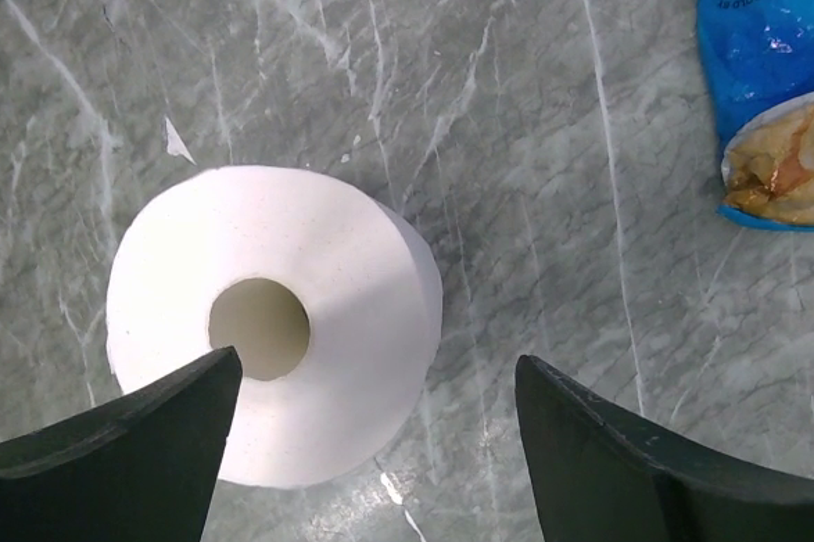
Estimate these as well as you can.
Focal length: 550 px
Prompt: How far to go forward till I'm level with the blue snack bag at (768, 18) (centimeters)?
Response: approx. 14.4 cm

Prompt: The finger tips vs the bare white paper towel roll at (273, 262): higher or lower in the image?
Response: lower

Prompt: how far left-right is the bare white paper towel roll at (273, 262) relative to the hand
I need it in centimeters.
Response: left by 3.4 cm

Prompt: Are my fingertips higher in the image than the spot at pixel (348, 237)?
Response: no

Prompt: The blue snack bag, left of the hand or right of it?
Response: right

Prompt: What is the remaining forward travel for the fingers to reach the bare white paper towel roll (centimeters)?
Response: approx. 3.8 cm

